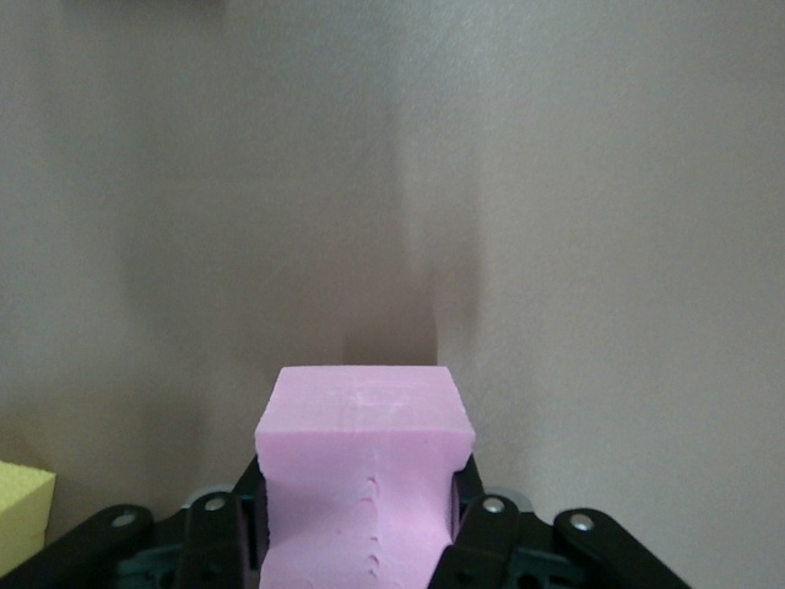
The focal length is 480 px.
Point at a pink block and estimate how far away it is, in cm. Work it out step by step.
Pixel: (363, 444)
Opposite edges: (265, 477), (450, 477)
Size in the image = 450 - 265 = 185 px
Physical size ≈ 5.0 cm
Distance from the camera = focal length × physical size / size in the image = 480 × 5.0 / 185 = 13.0 cm
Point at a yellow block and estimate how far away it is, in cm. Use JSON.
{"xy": [26, 487], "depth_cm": 19.4}
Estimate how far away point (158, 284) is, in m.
0.20
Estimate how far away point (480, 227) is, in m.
0.19
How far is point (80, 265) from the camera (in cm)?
19.3
